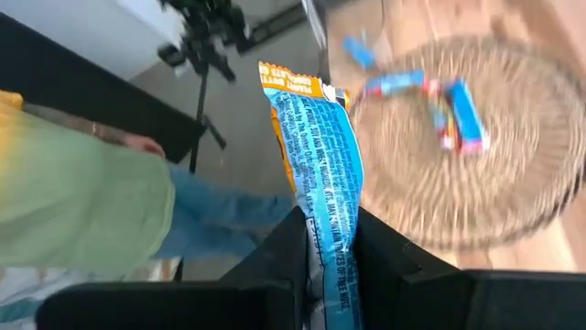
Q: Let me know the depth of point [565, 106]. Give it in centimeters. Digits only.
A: 42.2
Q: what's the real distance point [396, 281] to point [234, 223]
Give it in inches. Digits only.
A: 51.8
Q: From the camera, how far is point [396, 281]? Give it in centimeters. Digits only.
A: 6.0
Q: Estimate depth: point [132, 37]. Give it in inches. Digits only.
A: 112.4
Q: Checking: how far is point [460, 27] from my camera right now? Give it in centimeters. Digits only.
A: 55.0
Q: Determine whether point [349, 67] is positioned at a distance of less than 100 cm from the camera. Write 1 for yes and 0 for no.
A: 1
